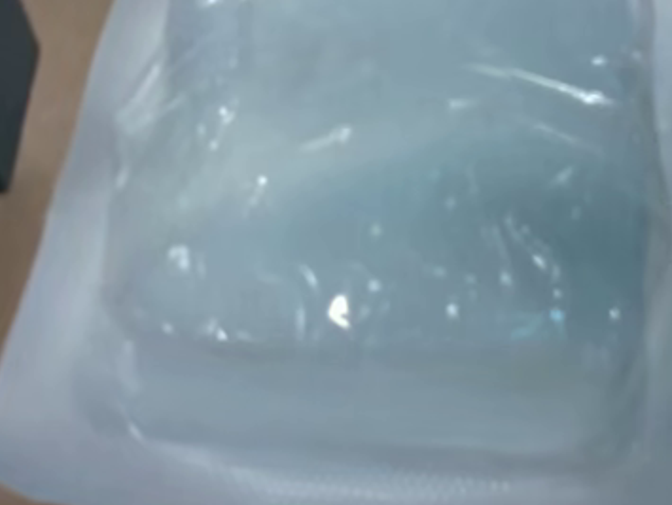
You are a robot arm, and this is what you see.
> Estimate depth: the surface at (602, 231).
10.0 cm
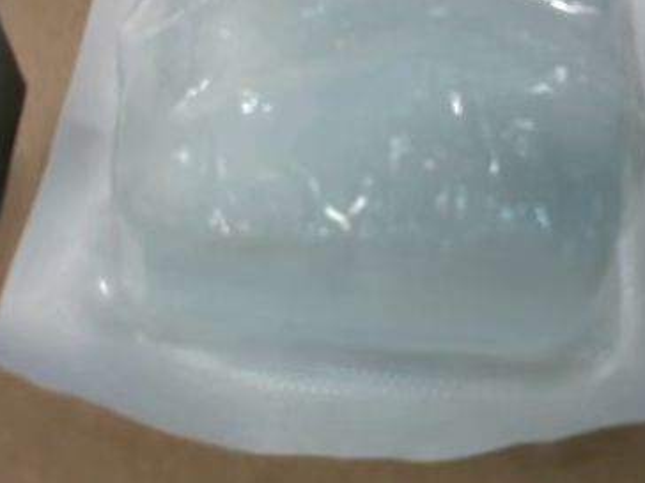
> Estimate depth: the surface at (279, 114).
10.2 cm
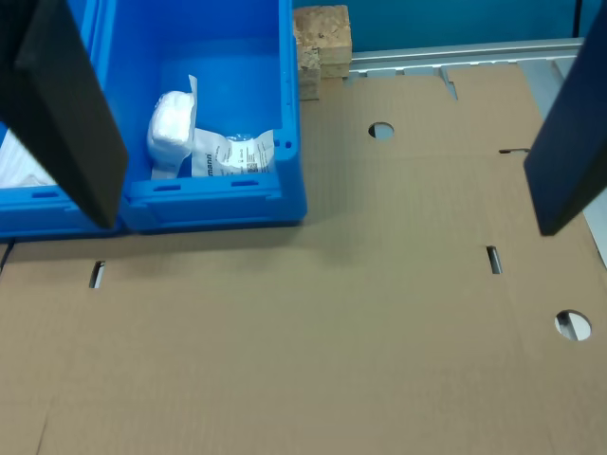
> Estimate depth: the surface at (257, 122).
55.5 cm
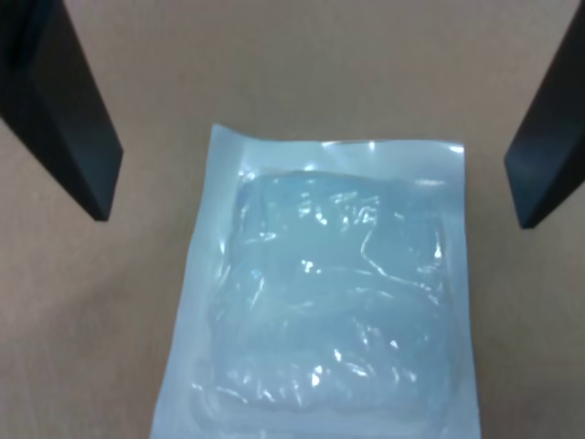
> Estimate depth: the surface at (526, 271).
14.6 cm
